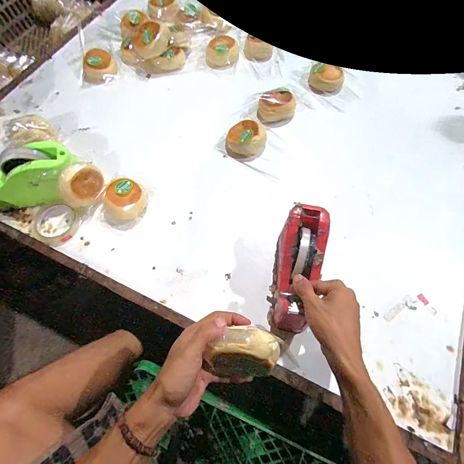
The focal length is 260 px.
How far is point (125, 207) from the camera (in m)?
0.529
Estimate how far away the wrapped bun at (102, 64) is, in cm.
72.0
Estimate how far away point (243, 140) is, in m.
0.592
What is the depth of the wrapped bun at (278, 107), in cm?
65.9
